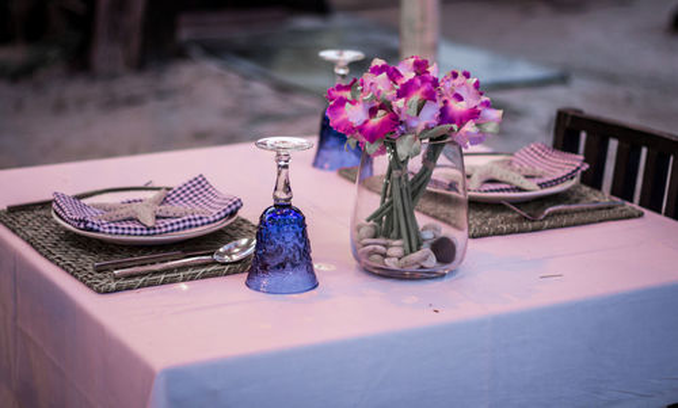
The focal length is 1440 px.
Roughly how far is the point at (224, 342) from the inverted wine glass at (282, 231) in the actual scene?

~0.5 ft

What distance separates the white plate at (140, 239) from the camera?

It's about 5.4 ft away.

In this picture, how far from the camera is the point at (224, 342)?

4.7 ft.

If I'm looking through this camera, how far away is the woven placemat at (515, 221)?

About 5.9 ft.

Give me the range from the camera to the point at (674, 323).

Approximately 5.4 ft.

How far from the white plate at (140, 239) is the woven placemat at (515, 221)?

Just about 1.6 ft.

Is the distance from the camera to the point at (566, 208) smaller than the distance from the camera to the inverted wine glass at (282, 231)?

No.

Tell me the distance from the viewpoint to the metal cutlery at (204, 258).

5.3 ft, roughly.

